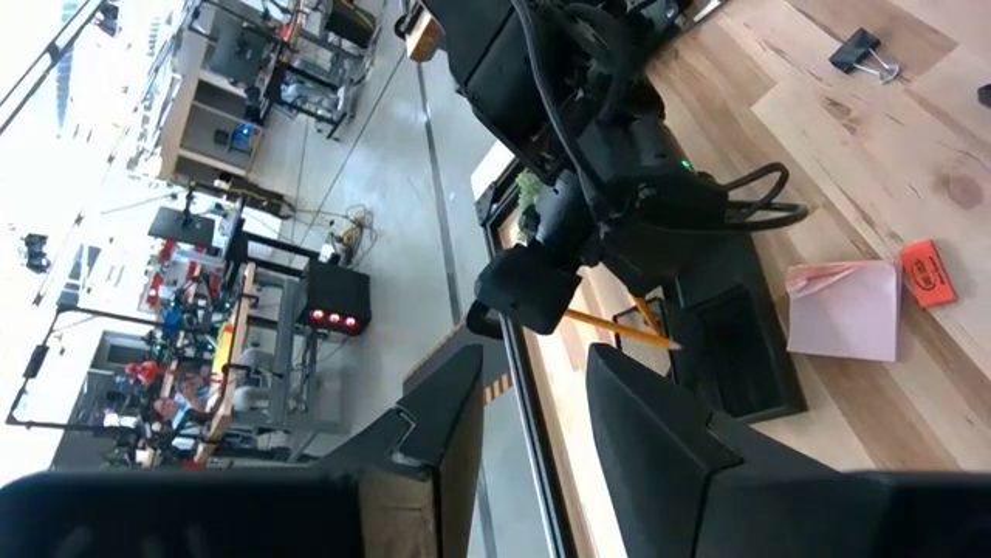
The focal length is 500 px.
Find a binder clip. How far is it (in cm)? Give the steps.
Position in the image: (858, 47)
Endpoints: (845, 41), (887, 83)
Apparent size = √((887 - 845)² + (83 - 41)²) = 59 px
Physical size ≈ 5.4 cm
Distance = focal length · physical size / apparent size = 500 · 5.4 / 59 = 45.8 cm
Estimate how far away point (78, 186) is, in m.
4.222
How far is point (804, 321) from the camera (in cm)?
41.5
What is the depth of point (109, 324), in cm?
381.8
